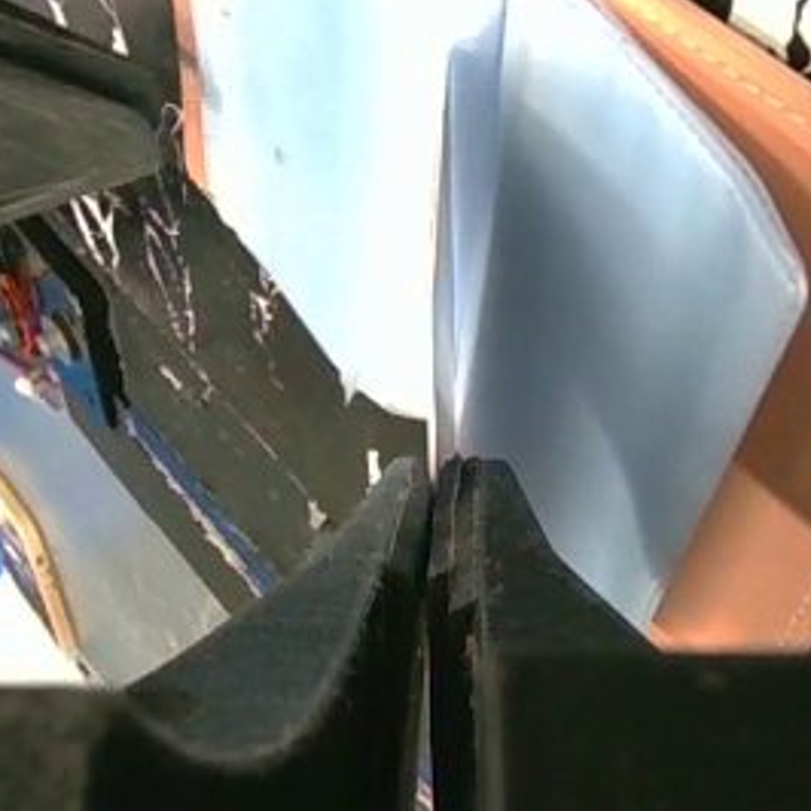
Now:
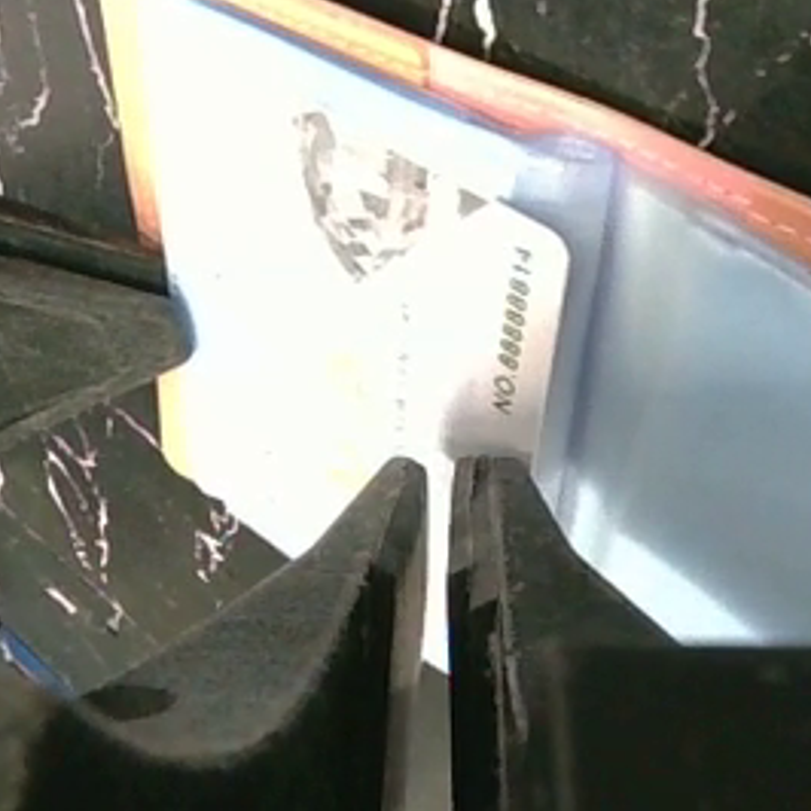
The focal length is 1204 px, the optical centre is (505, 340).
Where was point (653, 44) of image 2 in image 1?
out of view
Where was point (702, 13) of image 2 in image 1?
out of view
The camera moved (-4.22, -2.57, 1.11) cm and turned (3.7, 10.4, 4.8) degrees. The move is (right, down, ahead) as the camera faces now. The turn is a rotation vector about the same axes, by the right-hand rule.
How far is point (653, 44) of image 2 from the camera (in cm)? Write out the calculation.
Same point in image 1: out of view, so can't triangulate
Depth ≈ 12.5 cm
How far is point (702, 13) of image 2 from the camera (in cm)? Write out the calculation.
Same point in image 1: out of view, so can't triangulate
Depth ≈ 12.0 cm
